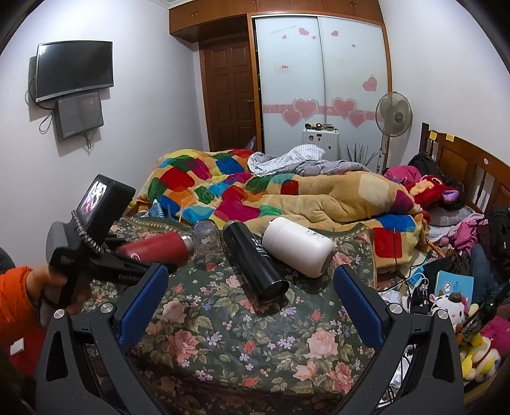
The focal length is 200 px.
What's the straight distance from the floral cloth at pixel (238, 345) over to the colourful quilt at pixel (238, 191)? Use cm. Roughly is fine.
65
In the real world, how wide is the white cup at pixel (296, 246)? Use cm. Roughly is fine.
8
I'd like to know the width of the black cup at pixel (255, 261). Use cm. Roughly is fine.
6
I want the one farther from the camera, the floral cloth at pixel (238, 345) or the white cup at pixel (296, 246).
white cup
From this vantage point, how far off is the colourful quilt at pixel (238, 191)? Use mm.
846
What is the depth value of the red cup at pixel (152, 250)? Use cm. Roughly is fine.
27
